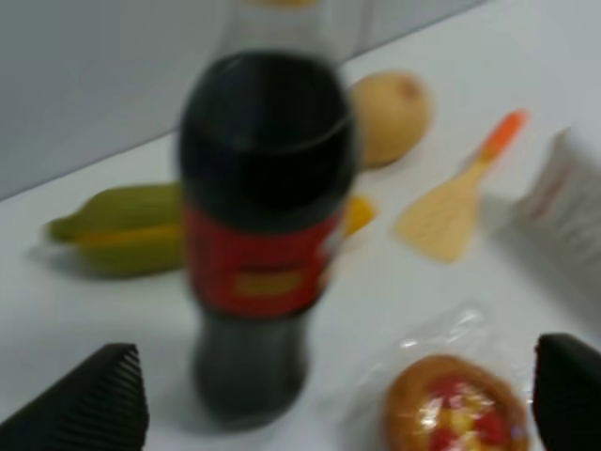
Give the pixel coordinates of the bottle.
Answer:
(262, 235)

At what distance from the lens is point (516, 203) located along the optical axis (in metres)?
0.373

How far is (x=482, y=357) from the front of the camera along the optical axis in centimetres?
28.9

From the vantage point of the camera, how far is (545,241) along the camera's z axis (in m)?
0.352

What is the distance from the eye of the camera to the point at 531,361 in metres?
0.292

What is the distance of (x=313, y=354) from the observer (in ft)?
0.902
